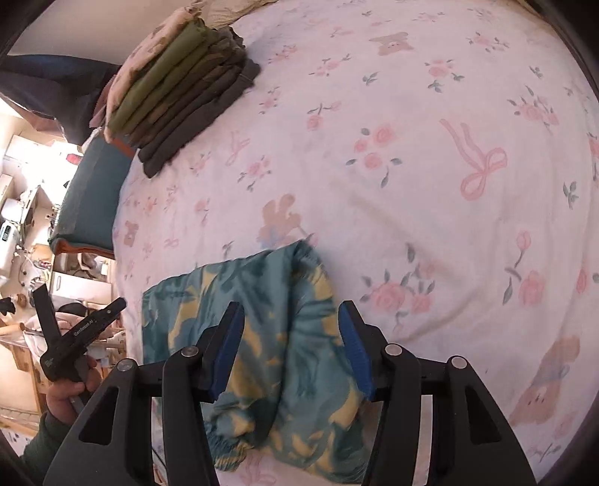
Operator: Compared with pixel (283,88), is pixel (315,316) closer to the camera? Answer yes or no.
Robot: Yes
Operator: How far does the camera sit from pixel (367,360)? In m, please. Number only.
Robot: 0.072
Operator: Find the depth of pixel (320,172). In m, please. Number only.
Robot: 0.185
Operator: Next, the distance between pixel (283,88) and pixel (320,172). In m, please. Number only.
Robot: 0.158
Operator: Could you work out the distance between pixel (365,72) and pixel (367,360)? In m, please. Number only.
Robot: 0.248
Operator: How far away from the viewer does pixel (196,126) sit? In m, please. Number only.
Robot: 0.337
